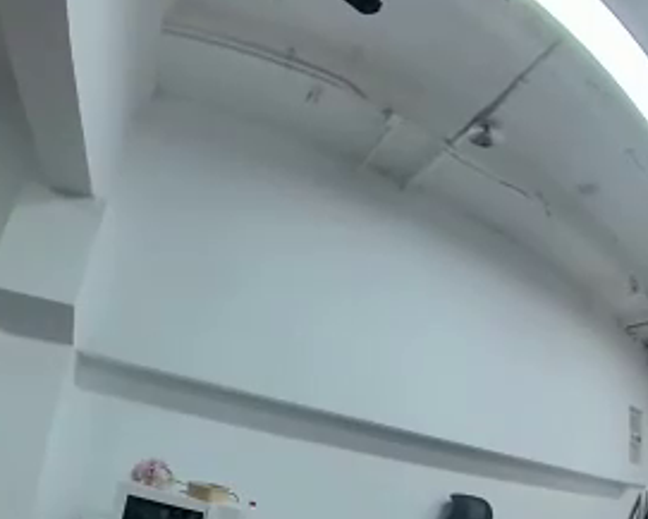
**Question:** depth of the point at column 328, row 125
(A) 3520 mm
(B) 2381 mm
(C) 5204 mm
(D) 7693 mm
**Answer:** B

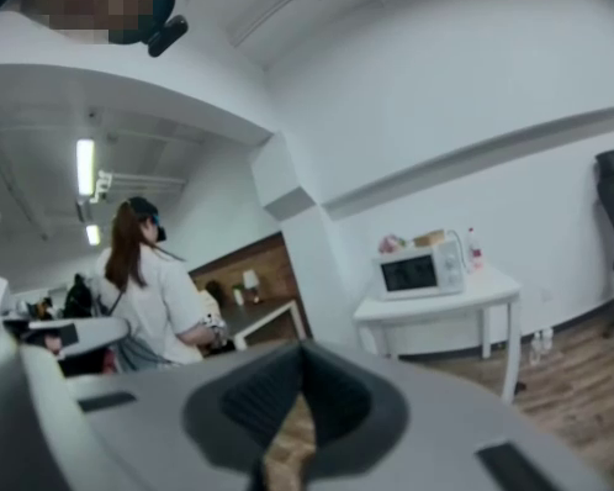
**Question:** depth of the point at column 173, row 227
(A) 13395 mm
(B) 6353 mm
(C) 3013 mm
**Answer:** C

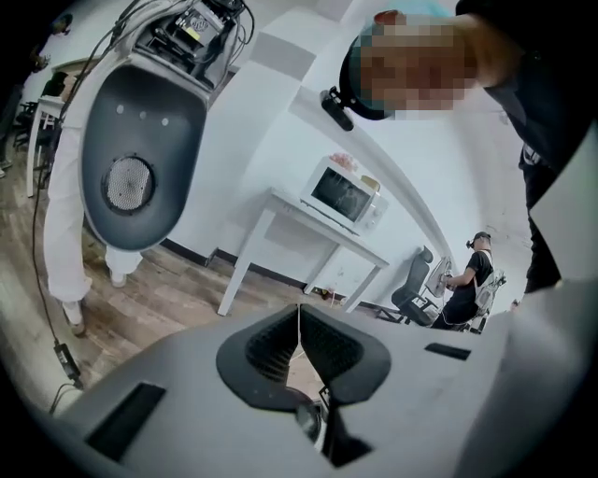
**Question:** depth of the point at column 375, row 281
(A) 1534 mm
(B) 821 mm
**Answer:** B

